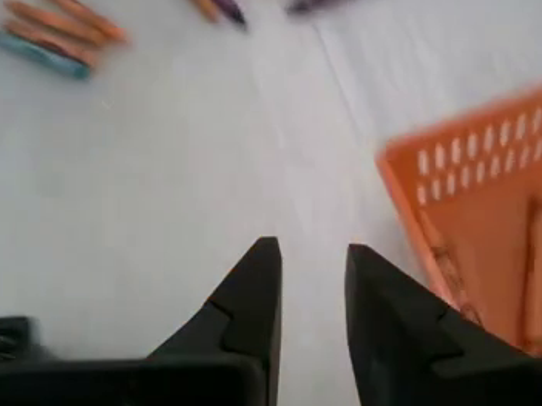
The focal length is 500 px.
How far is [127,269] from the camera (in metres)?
0.25

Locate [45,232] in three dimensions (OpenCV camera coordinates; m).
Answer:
(-0.121, 0.016, 0.267)

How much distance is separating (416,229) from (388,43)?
0.14 m

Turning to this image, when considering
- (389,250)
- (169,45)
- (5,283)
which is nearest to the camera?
(389,250)

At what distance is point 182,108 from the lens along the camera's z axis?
0.923ft

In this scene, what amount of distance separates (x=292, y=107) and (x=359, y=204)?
0.07 metres

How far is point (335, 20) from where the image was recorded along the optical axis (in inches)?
11.28

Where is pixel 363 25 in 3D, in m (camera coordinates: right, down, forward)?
(0.053, -0.102, 0.283)

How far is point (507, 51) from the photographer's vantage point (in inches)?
10.38

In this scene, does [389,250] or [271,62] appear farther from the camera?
[271,62]

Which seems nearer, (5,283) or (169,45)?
(5,283)

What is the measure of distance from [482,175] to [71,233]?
207mm

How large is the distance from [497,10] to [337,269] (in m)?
0.17

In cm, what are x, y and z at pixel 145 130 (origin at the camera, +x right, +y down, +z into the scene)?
(-7.1, -4.1, 28.0)

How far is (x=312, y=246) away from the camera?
9.55 inches

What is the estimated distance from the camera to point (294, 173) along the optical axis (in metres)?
0.26

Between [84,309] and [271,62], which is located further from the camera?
[271,62]

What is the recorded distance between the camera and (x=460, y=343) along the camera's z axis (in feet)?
0.21

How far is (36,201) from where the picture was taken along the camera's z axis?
27.5 centimetres

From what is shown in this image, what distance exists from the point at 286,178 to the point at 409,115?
0.07 m

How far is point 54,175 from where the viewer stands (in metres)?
0.28

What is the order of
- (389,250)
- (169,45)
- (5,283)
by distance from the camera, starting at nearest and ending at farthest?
(389,250), (5,283), (169,45)

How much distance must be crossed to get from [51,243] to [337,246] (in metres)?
0.15
